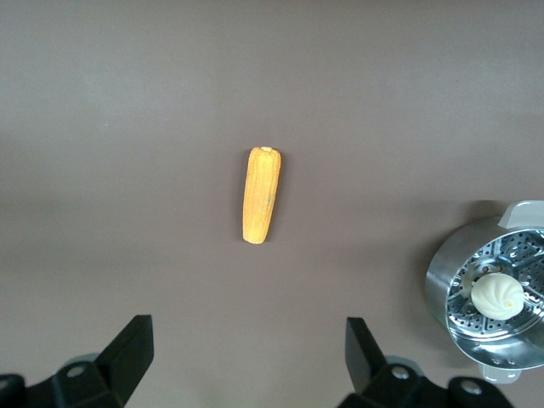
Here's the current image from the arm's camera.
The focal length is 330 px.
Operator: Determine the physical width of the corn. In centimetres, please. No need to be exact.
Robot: 5 cm
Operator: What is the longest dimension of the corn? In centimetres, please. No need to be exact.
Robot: 16 cm
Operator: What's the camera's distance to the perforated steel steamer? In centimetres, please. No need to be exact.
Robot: 56 cm
